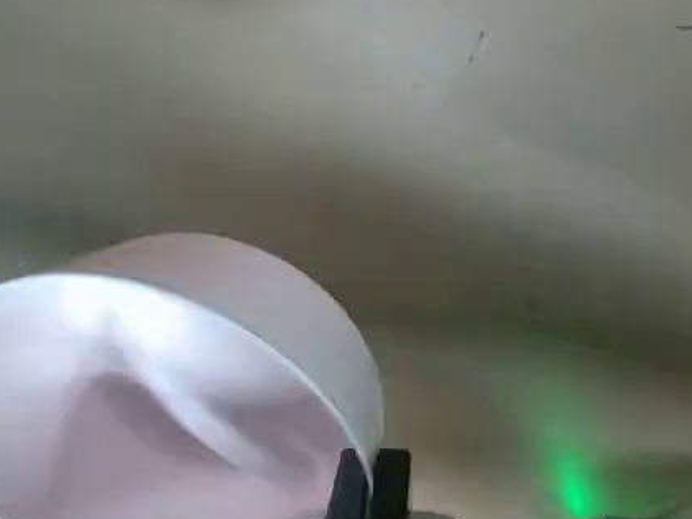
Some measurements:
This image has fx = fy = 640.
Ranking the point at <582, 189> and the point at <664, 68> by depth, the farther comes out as the point at <582, 189>.
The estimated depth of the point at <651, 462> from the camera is 62 centimeters.
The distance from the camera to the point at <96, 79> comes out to 31 centimeters.
